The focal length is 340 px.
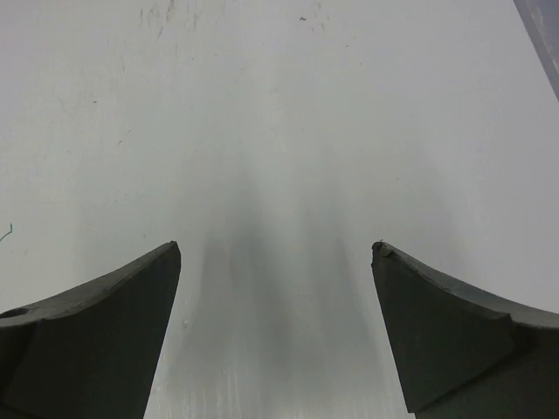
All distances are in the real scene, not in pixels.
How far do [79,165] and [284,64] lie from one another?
145 millimetres

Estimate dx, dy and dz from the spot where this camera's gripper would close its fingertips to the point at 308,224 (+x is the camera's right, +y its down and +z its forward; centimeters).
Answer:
(1.9, -0.9, 4.7)

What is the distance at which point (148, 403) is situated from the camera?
15.8 centimetres

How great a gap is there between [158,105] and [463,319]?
20.0 centimetres

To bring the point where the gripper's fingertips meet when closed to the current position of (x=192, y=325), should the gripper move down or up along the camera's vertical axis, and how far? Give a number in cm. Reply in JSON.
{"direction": "down", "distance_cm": 4.1}

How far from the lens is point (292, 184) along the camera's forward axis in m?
0.203

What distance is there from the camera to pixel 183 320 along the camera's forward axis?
0.172m

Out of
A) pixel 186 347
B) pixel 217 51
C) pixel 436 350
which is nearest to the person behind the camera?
pixel 436 350

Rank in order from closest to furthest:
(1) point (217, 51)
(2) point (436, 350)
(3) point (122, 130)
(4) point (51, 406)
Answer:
(4) point (51, 406) → (2) point (436, 350) → (3) point (122, 130) → (1) point (217, 51)

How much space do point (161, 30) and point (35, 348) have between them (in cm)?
22.8

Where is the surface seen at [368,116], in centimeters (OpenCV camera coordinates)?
(5.9, -6.3, 22.6)

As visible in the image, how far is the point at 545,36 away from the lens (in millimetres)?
279

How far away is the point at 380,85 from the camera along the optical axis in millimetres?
236

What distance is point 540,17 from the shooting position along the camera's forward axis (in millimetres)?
285

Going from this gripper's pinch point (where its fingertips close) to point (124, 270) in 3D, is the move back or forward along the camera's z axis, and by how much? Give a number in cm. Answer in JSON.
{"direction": "back", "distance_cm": 4.2}

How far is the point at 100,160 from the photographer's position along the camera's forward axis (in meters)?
0.195

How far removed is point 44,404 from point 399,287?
10.2 cm

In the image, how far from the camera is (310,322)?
0.179 meters

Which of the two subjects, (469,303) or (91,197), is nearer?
(469,303)

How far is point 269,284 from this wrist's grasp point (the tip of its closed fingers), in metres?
0.041

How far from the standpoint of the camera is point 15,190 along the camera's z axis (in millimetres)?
184

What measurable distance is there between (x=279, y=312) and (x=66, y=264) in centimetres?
11.3

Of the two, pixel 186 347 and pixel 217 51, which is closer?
pixel 186 347

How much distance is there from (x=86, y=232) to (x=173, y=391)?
9.4cm

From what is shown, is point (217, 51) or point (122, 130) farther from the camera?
point (217, 51)

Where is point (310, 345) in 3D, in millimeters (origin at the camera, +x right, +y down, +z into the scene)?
(16, 69, 175)

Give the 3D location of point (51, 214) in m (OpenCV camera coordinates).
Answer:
(-0.123, 0.002, 0.182)
